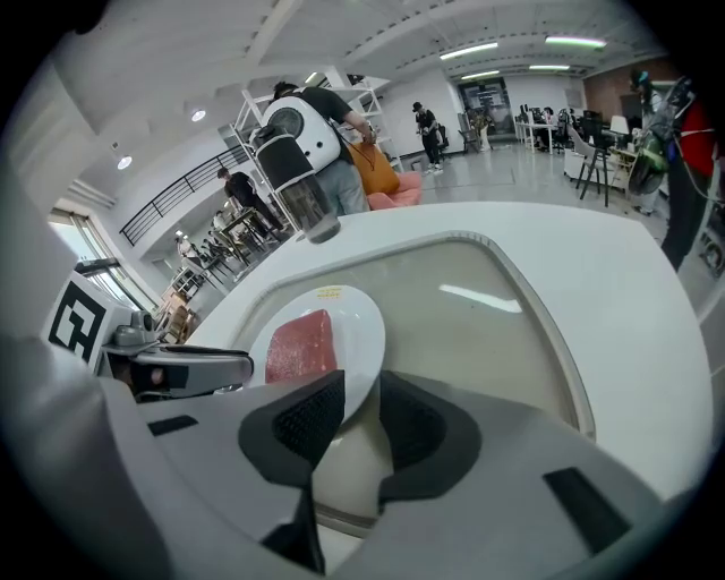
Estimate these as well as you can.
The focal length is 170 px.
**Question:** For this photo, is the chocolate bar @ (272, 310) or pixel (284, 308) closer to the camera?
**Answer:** can't see any chocolate bar

**Question:** is there a plate here
Return a boolean.
**Answer:** true

**Question:** Find the meat. Give the pixel, then the depth in centimetres.
**Answer:** (300, 344), 13.7 centimetres

